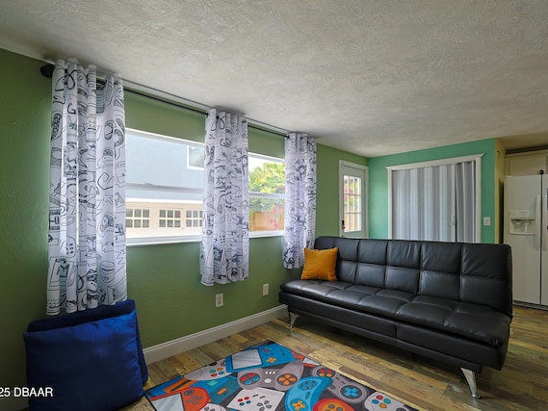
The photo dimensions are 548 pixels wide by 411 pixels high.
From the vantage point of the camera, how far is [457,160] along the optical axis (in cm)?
385

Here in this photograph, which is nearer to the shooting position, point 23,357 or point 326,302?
point 23,357

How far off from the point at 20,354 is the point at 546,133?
554cm

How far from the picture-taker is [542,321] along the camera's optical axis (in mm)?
3070

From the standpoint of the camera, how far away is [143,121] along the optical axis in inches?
92.3

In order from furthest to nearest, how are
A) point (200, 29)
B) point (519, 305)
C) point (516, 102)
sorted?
point (519, 305), point (516, 102), point (200, 29)

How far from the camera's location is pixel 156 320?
7.75ft

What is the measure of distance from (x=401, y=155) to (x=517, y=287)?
96.5 inches

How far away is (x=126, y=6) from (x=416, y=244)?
9.78 feet

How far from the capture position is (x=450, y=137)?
11.6 feet

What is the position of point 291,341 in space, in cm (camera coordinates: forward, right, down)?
(269, 18, 134)

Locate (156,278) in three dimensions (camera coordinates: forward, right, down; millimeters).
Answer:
(2367, -999, 625)

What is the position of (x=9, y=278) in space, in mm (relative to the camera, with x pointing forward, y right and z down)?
(1762, -1649, 457)

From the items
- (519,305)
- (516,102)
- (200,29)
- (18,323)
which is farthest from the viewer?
(519,305)

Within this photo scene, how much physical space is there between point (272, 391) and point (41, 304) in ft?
5.46

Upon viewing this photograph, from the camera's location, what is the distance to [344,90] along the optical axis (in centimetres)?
225

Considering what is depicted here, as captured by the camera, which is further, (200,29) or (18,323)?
(18,323)

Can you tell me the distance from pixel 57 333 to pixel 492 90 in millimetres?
3521

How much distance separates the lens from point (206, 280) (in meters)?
2.58

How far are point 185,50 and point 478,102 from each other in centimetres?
250

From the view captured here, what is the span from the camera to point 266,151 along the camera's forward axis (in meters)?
3.31

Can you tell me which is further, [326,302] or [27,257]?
[326,302]

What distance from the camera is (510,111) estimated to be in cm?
260
